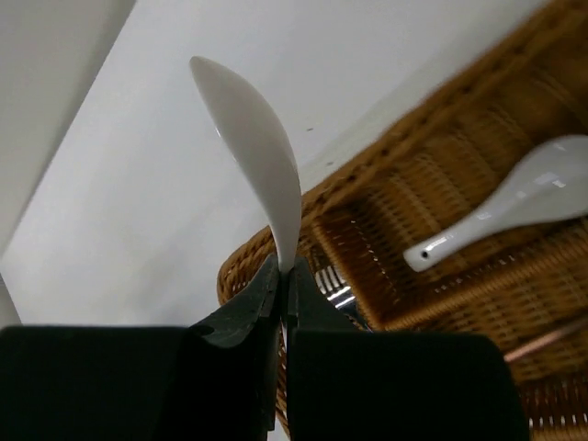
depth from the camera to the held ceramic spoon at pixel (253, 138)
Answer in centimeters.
10.8 centimeters
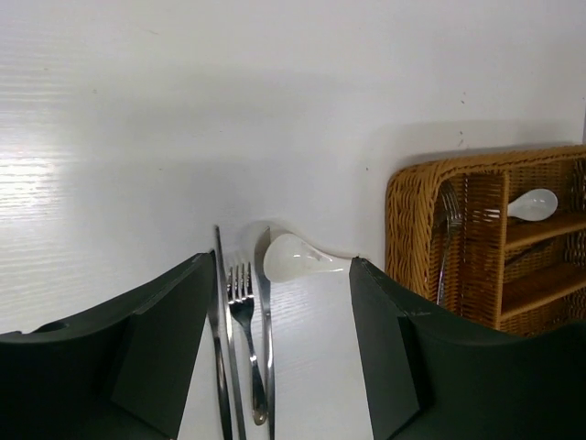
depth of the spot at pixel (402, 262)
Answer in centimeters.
35.8 centimeters
